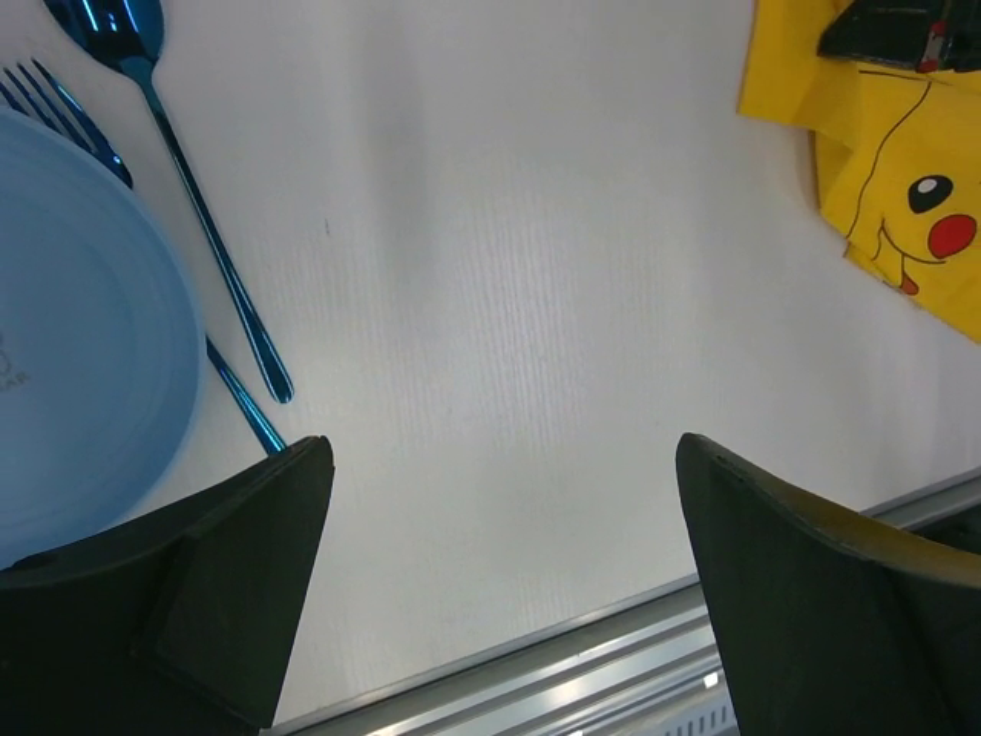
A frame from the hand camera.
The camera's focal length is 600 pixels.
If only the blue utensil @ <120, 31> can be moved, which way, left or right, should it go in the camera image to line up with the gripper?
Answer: right
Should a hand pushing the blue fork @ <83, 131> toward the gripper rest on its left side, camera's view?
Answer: yes
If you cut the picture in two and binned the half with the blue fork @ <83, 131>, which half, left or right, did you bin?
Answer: left
